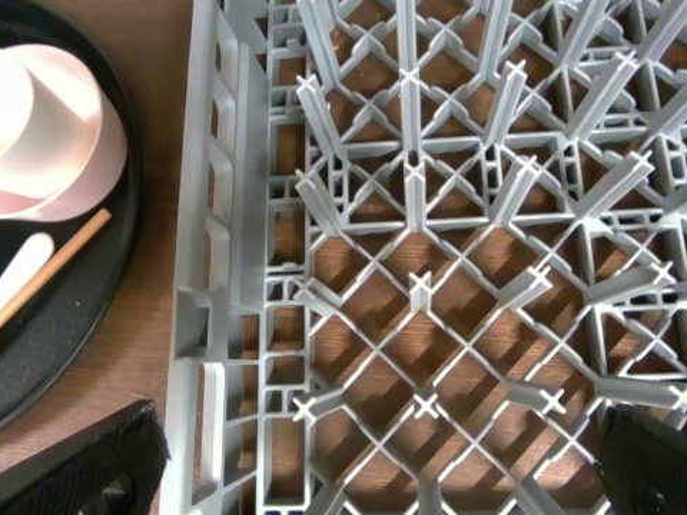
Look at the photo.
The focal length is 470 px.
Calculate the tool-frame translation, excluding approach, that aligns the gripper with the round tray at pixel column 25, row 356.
Left: 24.1 centimetres, down: 11.8 centimetres

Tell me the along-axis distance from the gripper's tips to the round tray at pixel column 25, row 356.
17.9 centimetres

